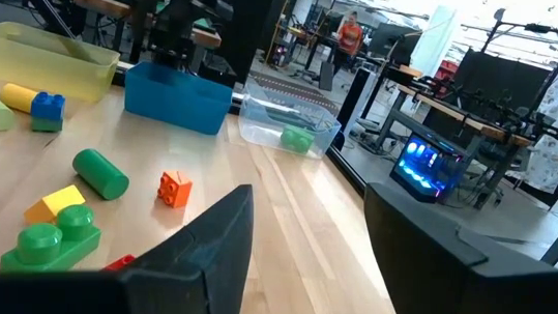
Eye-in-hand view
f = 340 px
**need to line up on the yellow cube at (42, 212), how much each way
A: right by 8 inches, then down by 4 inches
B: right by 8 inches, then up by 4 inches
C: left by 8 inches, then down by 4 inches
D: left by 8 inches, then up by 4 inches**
C

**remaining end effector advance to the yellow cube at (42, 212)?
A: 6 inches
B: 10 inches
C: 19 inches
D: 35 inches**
A

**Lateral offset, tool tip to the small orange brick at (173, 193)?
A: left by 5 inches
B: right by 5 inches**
A

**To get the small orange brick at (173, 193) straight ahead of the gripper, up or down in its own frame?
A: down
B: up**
A

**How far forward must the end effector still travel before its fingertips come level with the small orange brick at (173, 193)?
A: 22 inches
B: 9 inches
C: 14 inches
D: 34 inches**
B

